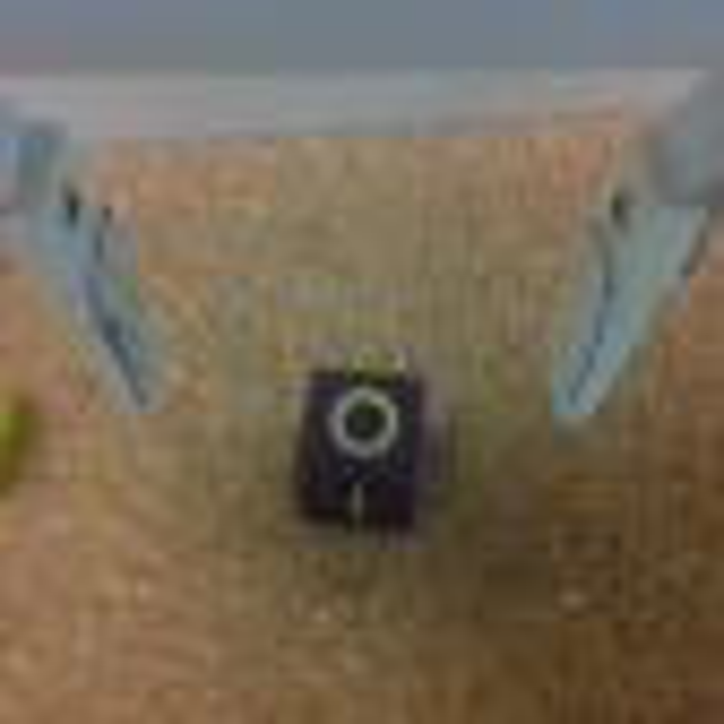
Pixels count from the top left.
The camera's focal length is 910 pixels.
Camera-to-point at (478, 349) range? Use millimetres.
~317 mm
Which one's further back, the point at (504, 133) or the small dark purple cube-like block?
The point at (504, 133)
